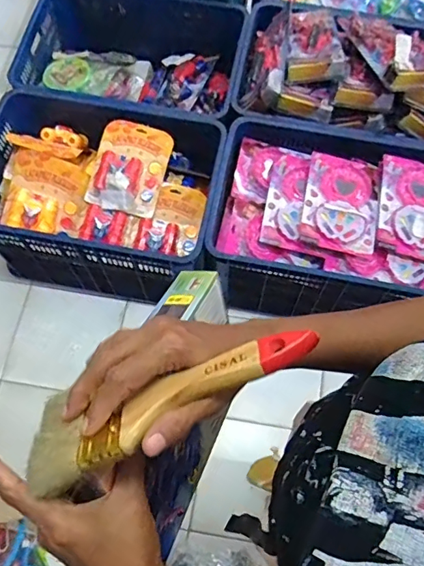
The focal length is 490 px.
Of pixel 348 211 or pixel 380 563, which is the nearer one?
pixel 380 563

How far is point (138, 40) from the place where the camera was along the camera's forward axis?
1658 mm

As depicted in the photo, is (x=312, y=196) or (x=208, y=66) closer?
(x=312, y=196)

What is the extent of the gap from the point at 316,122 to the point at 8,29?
4.144 ft

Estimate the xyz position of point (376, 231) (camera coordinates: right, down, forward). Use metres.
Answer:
(0.412, -0.121, 1.219)

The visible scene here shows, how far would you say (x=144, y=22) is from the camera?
162.1 cm

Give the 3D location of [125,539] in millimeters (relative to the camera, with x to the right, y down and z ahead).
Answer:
(-55, 165, 299)

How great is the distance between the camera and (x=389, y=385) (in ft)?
0.962

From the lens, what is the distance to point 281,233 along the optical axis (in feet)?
4.003

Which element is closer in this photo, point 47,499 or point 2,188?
point 47,499

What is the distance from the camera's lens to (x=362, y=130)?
1.322 meters

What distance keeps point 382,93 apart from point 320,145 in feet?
0.626

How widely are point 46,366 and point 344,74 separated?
1.128 meters

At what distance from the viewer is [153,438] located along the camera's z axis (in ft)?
0.930

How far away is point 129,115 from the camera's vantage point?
54.21 inches

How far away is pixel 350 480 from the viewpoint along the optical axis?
28.6 cm

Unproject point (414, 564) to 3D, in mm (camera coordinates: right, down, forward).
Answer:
(104, 145, 234)

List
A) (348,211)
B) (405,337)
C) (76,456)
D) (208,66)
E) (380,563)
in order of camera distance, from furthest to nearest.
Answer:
(208,66) → (348,211) → (405,337) → (76,456) → (380,563)

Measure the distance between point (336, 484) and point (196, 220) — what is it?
1091mm

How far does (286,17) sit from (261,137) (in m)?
0.363

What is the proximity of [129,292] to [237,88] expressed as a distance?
2.114 feet

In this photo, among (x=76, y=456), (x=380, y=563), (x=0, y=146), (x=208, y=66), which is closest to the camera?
(x=380, y=563)

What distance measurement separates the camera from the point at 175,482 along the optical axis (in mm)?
400
